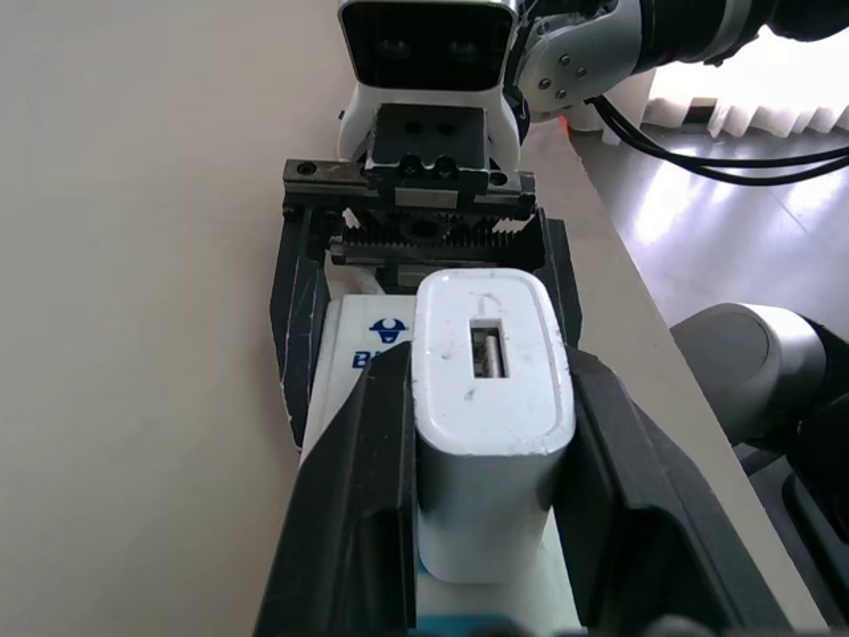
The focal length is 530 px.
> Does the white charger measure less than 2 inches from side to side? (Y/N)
Y.
